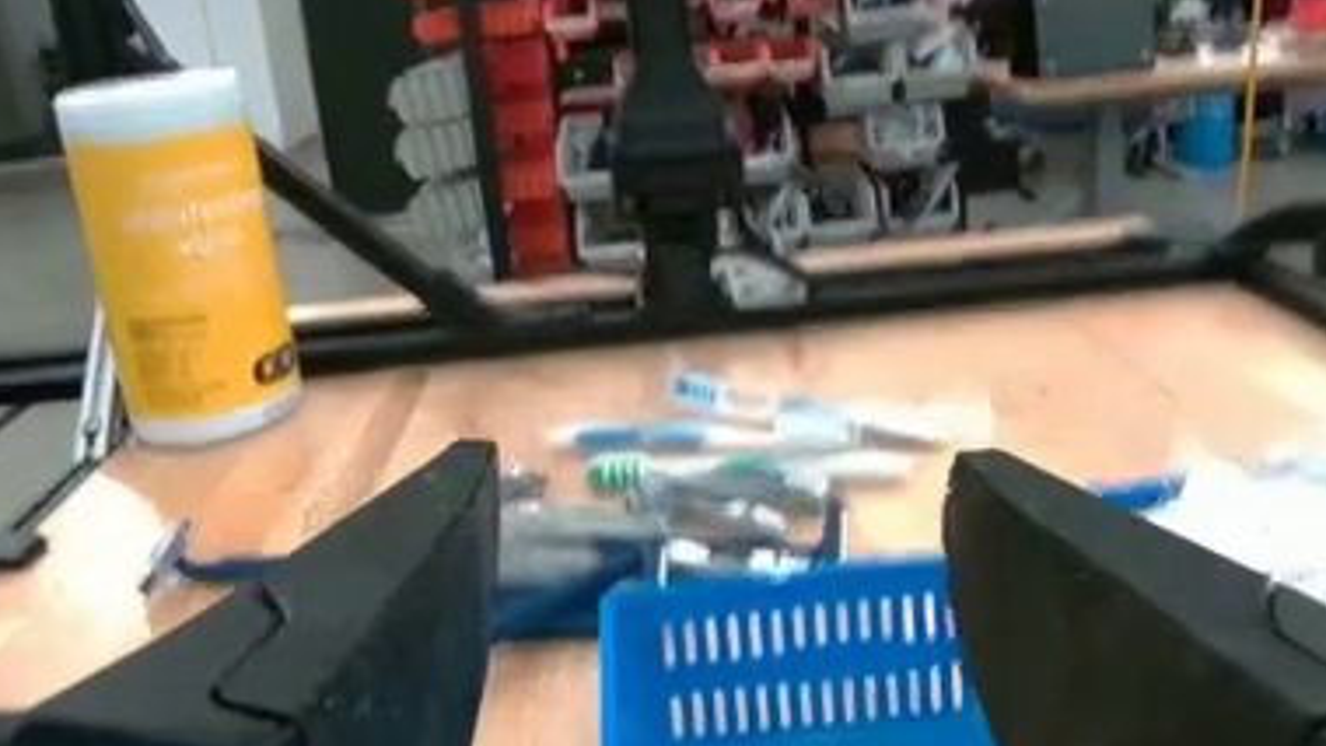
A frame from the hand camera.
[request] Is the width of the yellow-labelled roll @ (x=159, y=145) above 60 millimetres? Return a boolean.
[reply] True
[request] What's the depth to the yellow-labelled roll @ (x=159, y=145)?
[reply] 63 centimetres
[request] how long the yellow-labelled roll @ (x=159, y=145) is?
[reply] 21 centimetres
